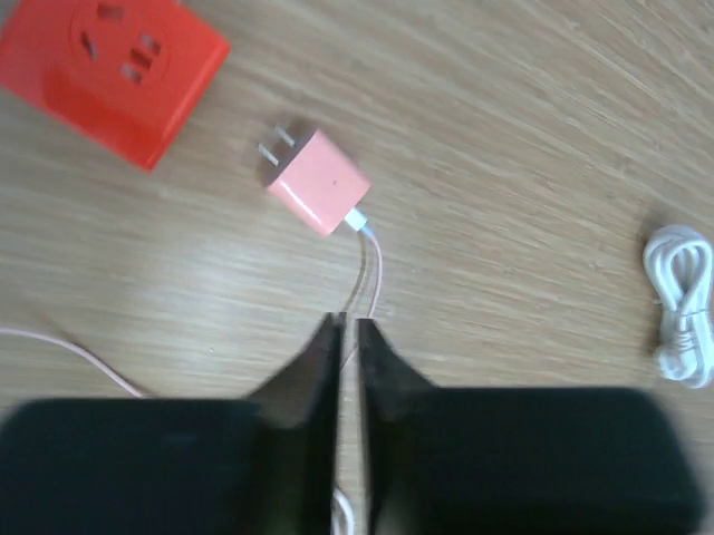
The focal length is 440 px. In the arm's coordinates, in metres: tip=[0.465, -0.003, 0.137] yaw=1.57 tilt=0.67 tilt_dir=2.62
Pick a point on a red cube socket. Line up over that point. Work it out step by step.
Red cube socket: at (123, 69)
Spot straight below the gripper: (273, 243)
Offset right in the picture ≈ -0.062 m
Offset up in the picture ≈ 0.083 m
Picture right, in the arm's axes = (cos(yaw), sin(yaw)) = (cos(1.57), sin(1.57)) = (0.001, 1.000)
Picture up, in the arm's axes = (-sin(yaw), cos(yaw)) = (-1.000, 0.001)
Move = offset right · picture right + offset up · picture up = -0.062 · (0.001, 1.000) + 0.083 · (-1.000, 0.001) = (-0.083, -0.062) m
Target = tip + move = (0.465, -0.003) + (-0.083, -0.062) = (0.382, -0.065) m
Length of the move = √((-0.083)² + (-0.062)²) = 0.104 m
Lined up before moving (within 0.02 m)? 0.104 ≥ 0.02, so no
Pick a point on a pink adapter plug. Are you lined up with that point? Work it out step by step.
Pink adapter plug: at (314, 178)
Spot straight below the gripper: (273, 243)
Offset right in the picture ≈ 0.017 m
Offset up in the picture ≈ 0.039 m
Picture right, in the arm's axes = (cos(yaw), sin(yaw)) = (cos(1.57), sin(1.57)) = (0.001, 1.000)
Picture up, in the arm's axes = (-sin(yaw), cos(yaw)) = (-1.000, 0.001)
Move = offset right · picture right + offset up · picture up = 0.017 · (0.001, 1.000) + 0.039 · (-1.000, 0.001) = (-0.039, 0.017) m
Target = tip + move = (0.465, -0.003) + (-0.039, 0.017) = (0.426, 0.014) m
Length of the move = √((-0.039)² + 0.017²) = 0.043 m
Lined up (within 0.02 m)? 0.043 ≥ 0.02, so no
